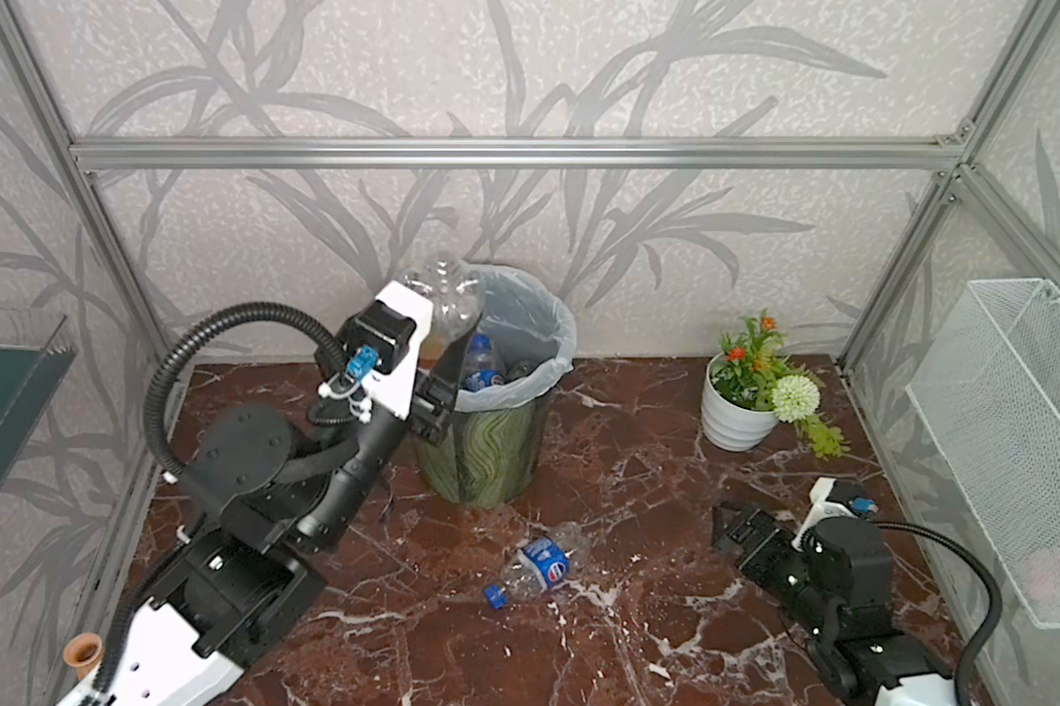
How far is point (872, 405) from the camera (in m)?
1.228
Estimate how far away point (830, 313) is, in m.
1.206
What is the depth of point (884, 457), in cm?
116.3
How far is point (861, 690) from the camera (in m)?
0.600
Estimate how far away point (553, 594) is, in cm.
95.7
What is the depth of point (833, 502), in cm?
74.4
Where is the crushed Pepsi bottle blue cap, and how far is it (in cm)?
(544, 563), 94.1 cm
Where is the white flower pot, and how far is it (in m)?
(733, 426), 1.053 m
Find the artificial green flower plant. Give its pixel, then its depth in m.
(755, 365), 1.009 m
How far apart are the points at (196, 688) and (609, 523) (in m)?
0.694
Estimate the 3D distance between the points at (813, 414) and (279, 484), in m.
0.824
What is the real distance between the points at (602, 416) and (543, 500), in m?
0.191
